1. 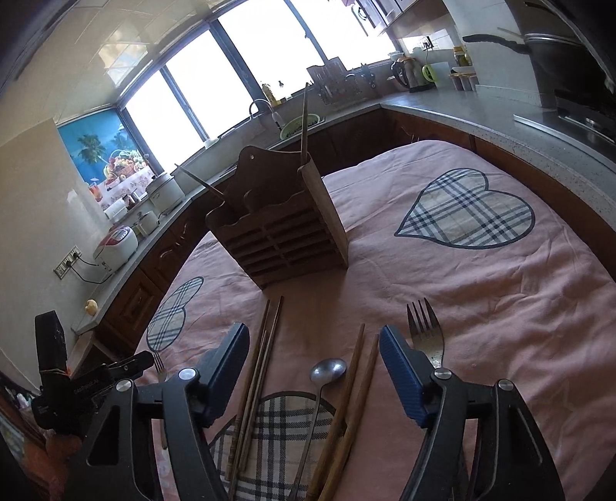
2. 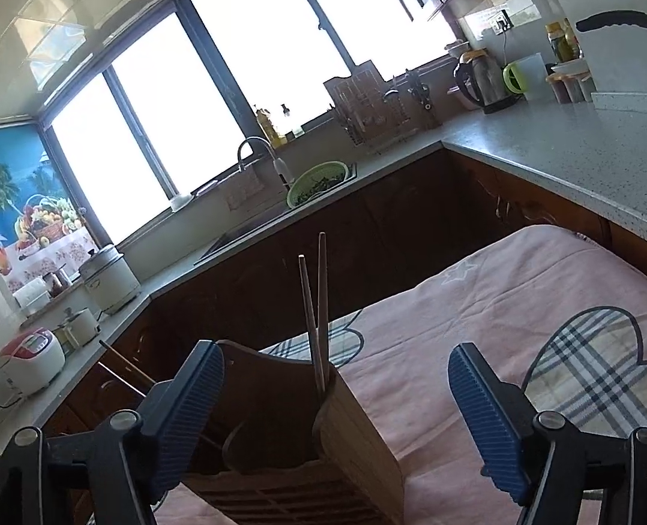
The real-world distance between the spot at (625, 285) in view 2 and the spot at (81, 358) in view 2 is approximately 145.7 centimeters.
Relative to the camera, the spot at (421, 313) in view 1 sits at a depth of 19.1 centimeters.
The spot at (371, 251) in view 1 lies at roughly 28.5 centimeters from the camera.
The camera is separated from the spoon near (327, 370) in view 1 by 19.1 centimeters.
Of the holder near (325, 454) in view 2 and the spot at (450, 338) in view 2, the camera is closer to the holder near (325, 454) in view 2.
